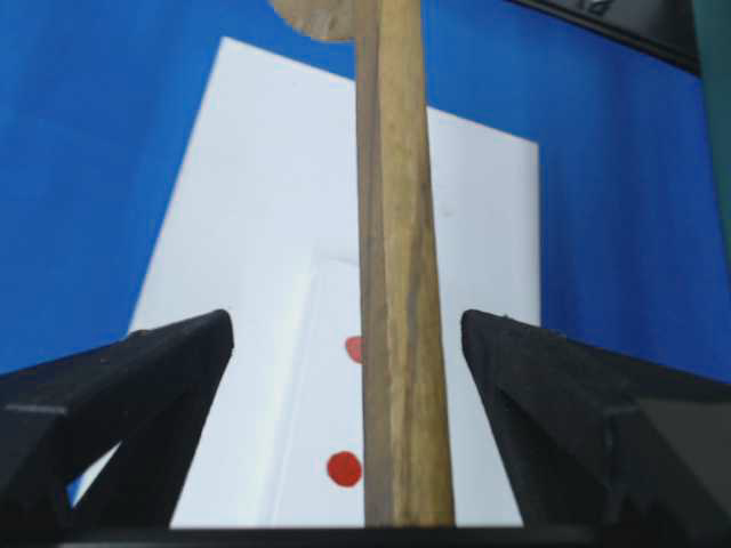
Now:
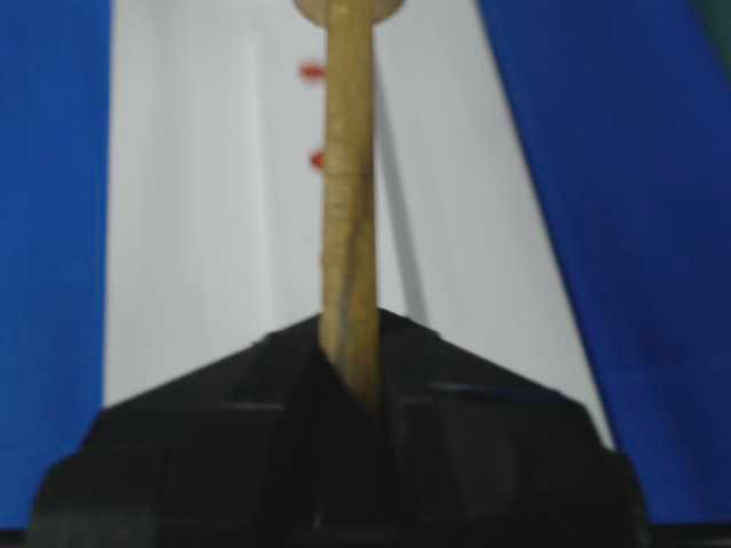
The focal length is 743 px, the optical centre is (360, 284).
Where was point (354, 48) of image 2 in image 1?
moved
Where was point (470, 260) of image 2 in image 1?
out of view
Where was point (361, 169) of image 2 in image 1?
moved
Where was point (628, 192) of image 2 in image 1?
out of view
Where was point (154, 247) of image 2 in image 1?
hidden
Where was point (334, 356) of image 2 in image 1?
moved
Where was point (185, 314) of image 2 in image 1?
out of view
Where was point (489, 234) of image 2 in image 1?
out of view
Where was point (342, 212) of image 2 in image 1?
moved
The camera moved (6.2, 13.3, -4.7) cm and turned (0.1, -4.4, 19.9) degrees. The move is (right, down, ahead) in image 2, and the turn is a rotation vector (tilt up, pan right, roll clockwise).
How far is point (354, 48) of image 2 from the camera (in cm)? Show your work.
Match in image 1: it moved, so can't triangulate
Estimated depth ≈ 14.2 cm
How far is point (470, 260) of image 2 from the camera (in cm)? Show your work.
Match in image 1: out of view, so can't triangulate
Estimated depth ≈ 37.4 cm
